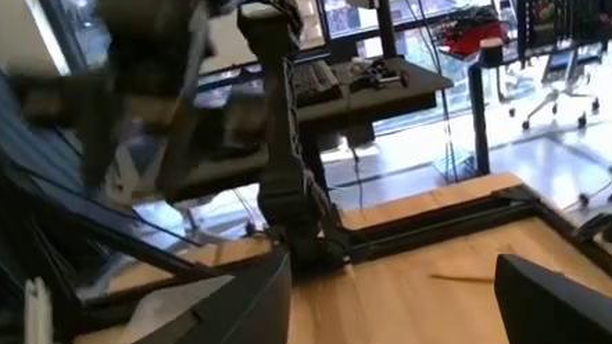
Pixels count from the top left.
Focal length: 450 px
Question: Which is closest to the camera between the spot at pixel (104, 75) and the spot at pixel (457, 133)?
Answer: The spot at pixel (104, 75)

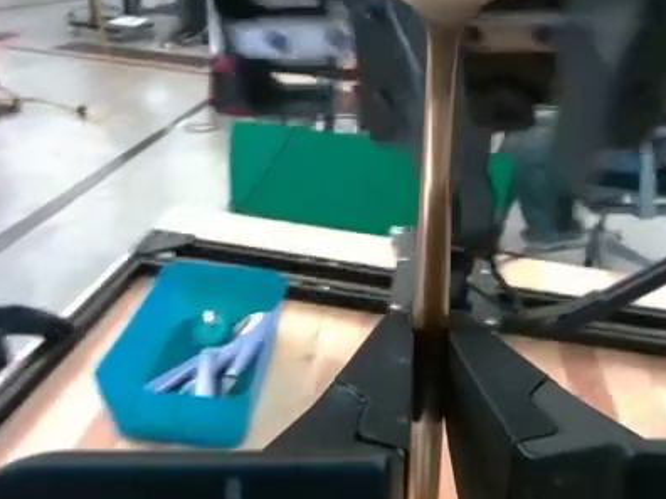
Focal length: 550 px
Question: Which is closest to the camera between the spot at pixel (512, 21) and the spot at pixel (249, 227)?
Answer: The spot at pixel (512, 21)

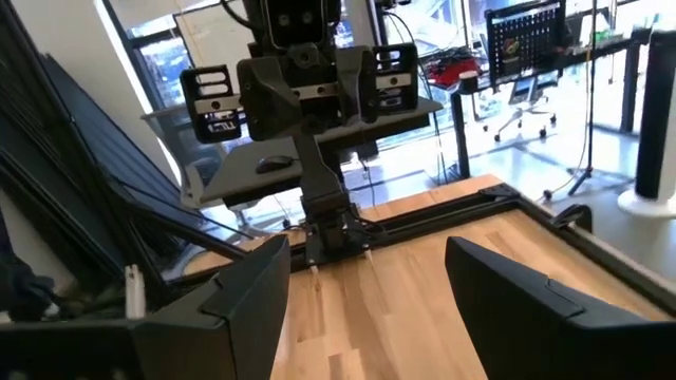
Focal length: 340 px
Question: Which is closest to the camera between the spot at pixel (72, 73) and the spot at pixel (356, 293)?
Answer: The spot at pixel (356, 293)

